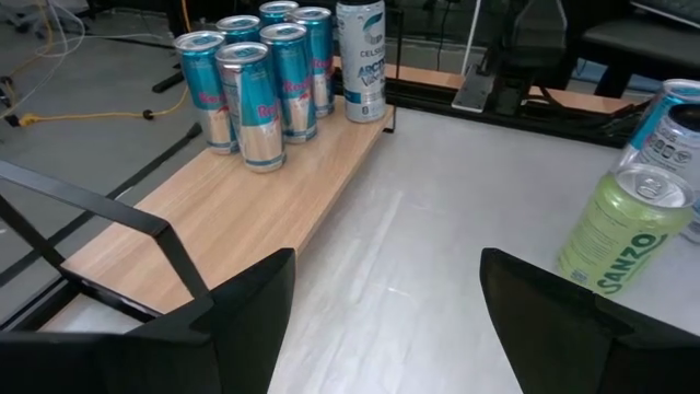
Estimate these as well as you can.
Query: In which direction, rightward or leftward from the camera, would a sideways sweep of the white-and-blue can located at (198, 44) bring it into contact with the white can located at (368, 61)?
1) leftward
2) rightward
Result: 2
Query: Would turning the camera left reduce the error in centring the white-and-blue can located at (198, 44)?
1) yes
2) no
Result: 1
